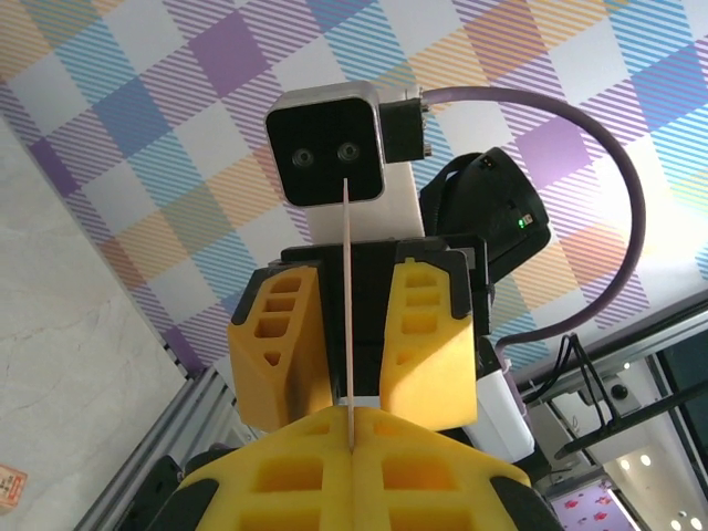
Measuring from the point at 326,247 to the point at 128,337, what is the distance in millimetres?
511

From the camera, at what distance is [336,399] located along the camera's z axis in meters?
0.193

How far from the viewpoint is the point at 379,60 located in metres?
0.620

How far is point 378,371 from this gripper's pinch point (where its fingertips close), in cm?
9.5

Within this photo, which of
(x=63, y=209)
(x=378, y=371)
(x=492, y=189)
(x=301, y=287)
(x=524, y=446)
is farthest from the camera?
(x=63, y=209)

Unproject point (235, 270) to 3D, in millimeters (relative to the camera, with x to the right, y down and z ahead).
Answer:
(-183, 6, 706)

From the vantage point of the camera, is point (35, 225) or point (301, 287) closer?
point (301, 287)

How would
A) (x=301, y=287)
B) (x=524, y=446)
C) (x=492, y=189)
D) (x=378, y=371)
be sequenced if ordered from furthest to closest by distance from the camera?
(x=524, y=446) > (x=492, y=189) > (x=378, y=371) > (x=301, y=287)

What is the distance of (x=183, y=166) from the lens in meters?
0.667

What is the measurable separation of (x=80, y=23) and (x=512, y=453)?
2.577ft

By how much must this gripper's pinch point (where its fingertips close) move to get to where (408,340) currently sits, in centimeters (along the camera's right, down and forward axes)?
(1.6, -1.5, 2.9)

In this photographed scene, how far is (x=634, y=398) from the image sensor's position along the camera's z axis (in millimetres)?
653

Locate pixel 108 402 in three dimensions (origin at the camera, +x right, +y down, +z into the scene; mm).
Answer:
(-280, 159, 505)

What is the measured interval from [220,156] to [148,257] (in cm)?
20.4

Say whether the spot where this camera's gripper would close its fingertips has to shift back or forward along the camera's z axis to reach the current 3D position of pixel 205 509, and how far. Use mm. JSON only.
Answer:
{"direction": "back", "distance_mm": 37}

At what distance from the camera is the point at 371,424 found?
8.0cm

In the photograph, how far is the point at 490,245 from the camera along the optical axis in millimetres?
248

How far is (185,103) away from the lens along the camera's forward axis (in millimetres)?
643

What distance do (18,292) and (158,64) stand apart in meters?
0.372

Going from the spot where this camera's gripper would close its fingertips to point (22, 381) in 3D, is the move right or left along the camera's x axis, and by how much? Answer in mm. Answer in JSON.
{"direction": "left", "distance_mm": 320}

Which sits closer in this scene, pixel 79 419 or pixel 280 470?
pixel 280 470

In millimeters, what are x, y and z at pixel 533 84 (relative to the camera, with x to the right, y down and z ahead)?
(267, -262, 619)

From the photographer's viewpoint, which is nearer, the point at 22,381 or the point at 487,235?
the point at 487,235

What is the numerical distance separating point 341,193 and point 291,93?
0.140 ft

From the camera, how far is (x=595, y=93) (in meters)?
0.618

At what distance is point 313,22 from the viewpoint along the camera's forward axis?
0.611m

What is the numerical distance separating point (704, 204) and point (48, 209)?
94.2 centimetres
